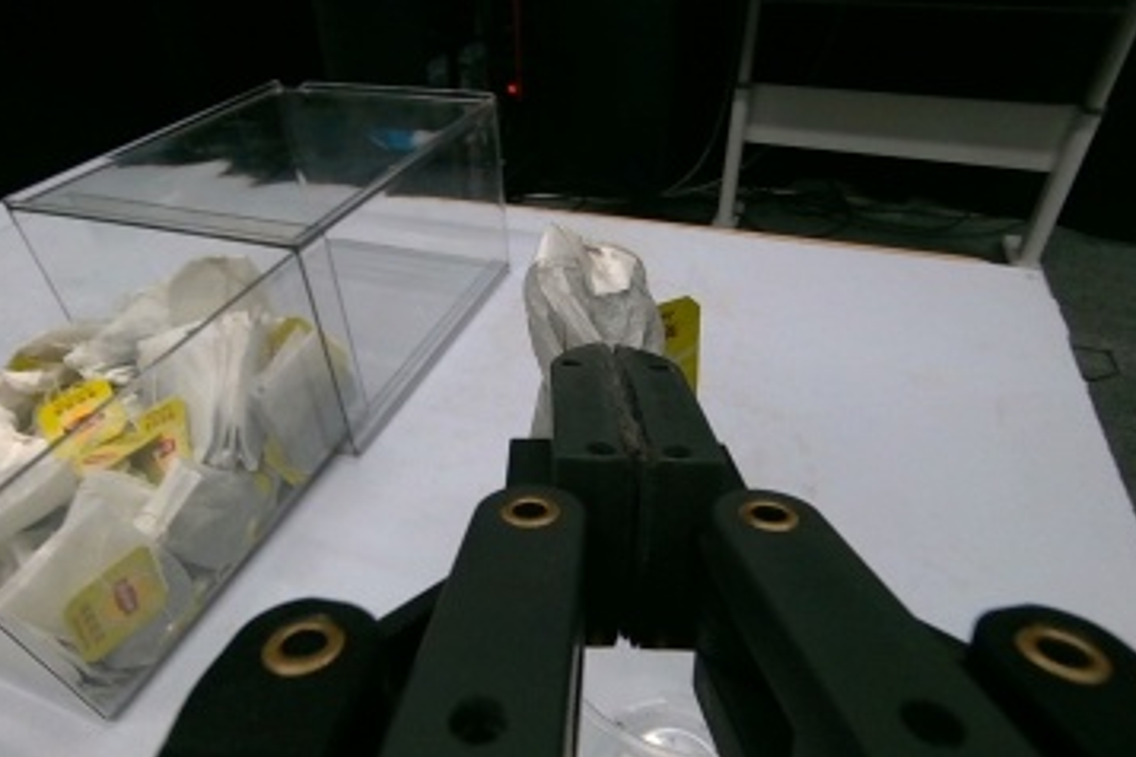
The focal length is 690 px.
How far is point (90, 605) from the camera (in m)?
0.210
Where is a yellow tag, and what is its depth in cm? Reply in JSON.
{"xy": [116, 605], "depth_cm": 21.9}
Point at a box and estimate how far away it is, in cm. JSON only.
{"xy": [138, 421], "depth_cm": 21.8}
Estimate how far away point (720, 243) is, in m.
0.473
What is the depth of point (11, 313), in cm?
30.8
